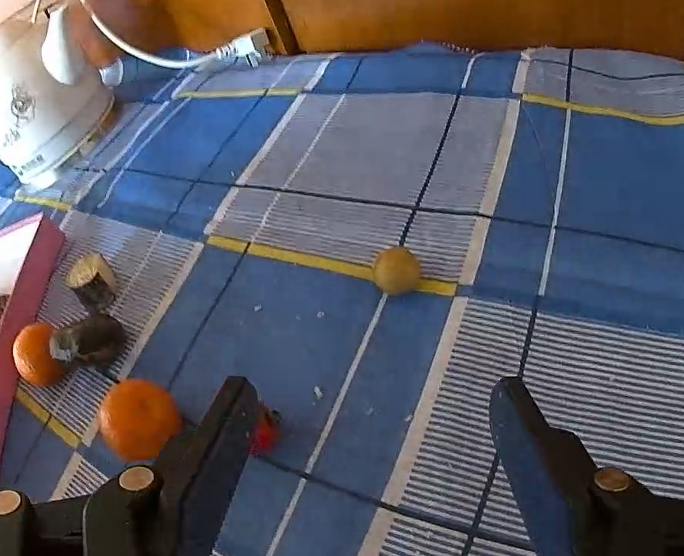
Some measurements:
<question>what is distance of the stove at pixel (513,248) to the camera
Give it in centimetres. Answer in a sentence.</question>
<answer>I can't find the stove in this picture.</answer>
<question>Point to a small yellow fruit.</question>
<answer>(396,268)</answer>
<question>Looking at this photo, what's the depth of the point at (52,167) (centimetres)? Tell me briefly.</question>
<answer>Approximately 43.2 cm.</answer>
